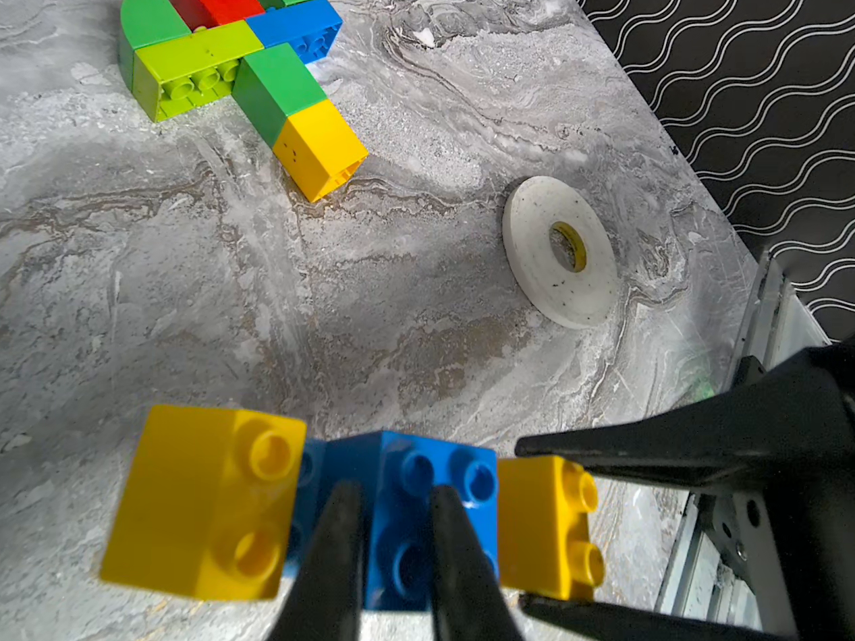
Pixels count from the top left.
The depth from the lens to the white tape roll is 349 mm.
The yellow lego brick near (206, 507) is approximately 36 mm in width.
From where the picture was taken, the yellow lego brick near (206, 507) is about 89 mm away.
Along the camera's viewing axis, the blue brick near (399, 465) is 96 mm out.
